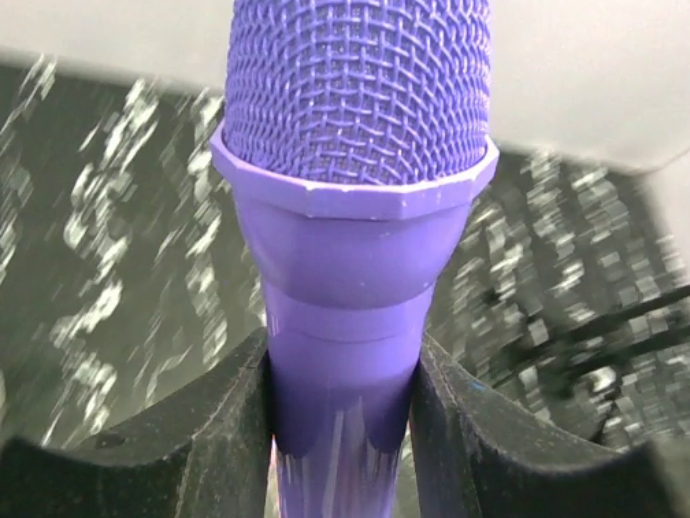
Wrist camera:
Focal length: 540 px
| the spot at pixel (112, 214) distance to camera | 51.8 cm |
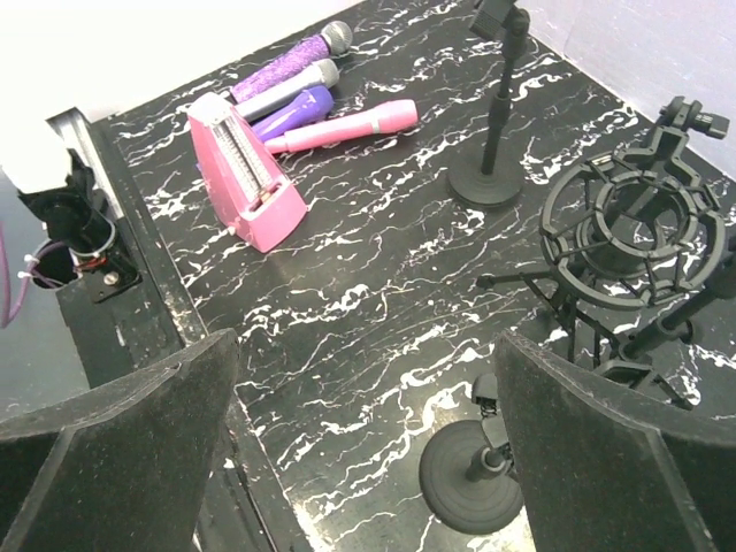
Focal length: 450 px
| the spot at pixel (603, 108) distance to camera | 68.8 cm |
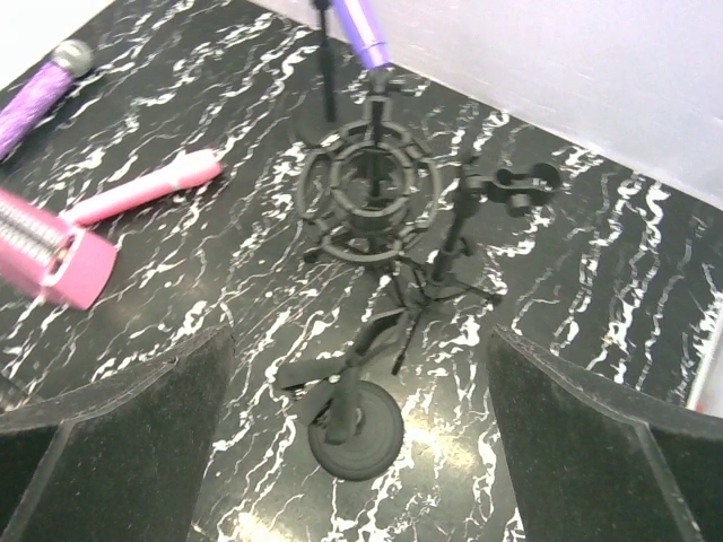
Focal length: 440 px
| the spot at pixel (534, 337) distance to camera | 55.1 cm |
